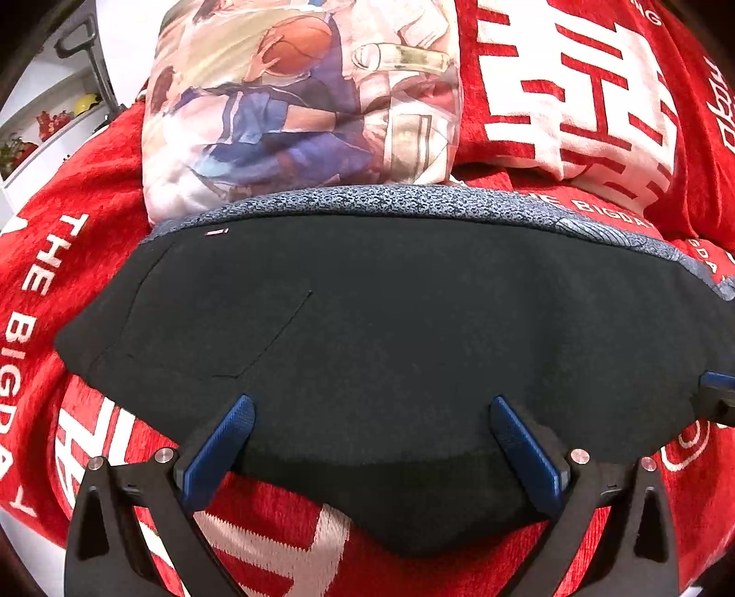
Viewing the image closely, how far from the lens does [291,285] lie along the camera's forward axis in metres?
0.144

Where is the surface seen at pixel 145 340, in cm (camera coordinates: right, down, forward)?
(-13.7, 1.7, 13.3)

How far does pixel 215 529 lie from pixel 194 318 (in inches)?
4.41

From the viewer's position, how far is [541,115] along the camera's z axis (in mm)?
213

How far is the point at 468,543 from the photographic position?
0.237 feet

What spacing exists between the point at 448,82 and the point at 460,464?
0.271 m

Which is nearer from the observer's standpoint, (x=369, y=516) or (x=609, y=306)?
(x=369, y=516)

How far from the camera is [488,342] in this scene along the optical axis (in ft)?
0.383

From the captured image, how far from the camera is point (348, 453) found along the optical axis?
3.75 inches

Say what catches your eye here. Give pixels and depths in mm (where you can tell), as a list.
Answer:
- red blanket (42, 257)
- basketball cartoon (299, 106): 174 mm
- black pants (391, 349): 119 mm

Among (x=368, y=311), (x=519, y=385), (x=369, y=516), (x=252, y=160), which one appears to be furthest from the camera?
(x=252, y=160)

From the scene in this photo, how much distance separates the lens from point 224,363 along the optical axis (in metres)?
0.121

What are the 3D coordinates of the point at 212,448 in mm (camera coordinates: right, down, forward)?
(-51, 43, 74)

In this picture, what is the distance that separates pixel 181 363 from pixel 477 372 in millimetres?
143

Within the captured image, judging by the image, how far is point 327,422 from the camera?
4.04 inches

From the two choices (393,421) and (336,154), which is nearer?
(393,421)

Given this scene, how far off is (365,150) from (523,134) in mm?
180

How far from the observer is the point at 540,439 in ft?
0.239
